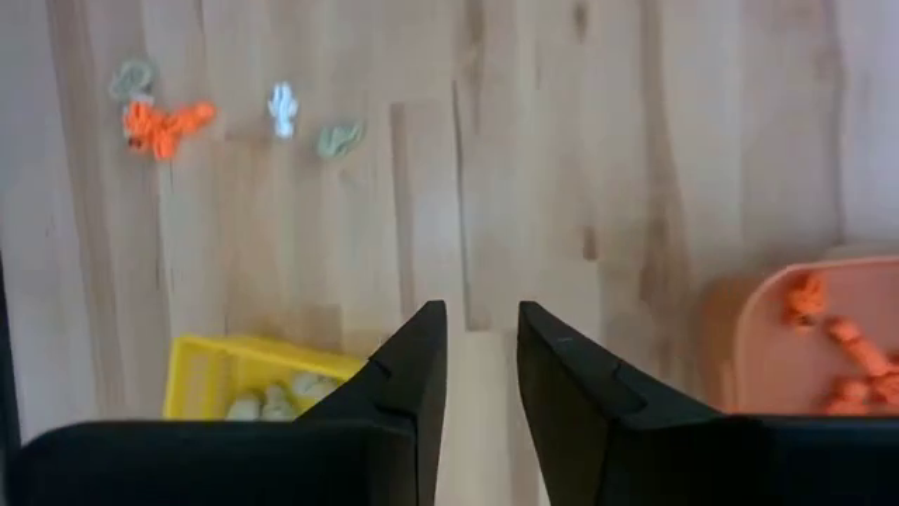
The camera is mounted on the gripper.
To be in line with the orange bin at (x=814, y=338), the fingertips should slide 21.1cm to the right.
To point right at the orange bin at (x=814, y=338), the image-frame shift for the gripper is down.
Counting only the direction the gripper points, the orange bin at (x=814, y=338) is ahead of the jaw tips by 14.1cm.
